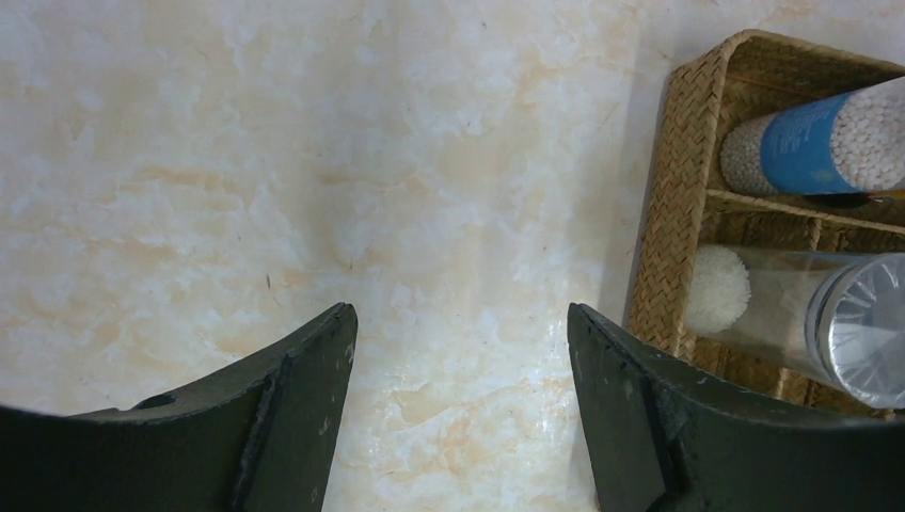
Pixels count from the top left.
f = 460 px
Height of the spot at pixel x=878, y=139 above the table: 119 millimetres
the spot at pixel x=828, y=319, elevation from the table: 149 millimetres
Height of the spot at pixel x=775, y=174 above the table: 56 millimetres
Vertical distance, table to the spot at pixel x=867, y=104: 110 millimetres
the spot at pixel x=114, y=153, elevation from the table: 0 millimetres
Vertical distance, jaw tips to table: 178 millimetres
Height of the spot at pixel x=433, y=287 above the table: 0 millimetres
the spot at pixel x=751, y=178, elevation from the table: 35 millimetres
